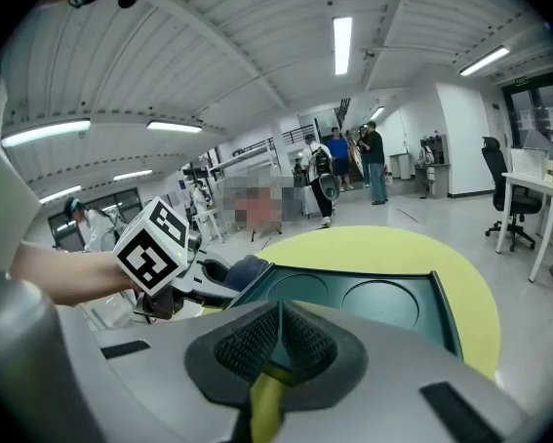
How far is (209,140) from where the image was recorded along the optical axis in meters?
4.14

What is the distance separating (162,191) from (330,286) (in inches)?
277.89

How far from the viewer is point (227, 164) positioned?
3.97 m

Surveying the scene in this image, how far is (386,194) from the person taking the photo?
283.8 centimetres

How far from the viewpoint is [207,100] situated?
2373 mm

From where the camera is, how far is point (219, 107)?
9.012 ft

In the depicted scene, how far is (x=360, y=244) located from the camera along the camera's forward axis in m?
0.39

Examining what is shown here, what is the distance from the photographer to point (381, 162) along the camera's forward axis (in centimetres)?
259.4

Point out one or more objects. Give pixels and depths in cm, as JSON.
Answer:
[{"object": "box", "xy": [380, 302], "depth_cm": 12.6}]

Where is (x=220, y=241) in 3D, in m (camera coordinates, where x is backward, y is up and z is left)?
(-3.361, -0.466, 1.314)

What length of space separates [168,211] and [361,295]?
261mm

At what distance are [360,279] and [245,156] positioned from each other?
13.474 feet

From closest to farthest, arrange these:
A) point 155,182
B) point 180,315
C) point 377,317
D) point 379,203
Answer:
point 377,317, point 180,315, point 379,203, point 155,182

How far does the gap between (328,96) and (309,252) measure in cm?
418.1

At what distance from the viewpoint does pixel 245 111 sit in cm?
326.4

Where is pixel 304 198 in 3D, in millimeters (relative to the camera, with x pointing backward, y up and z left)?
(-3032, 481, -589)

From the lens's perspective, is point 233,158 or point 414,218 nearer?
point 414,218

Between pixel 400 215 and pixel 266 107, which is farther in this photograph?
pixel 266 107
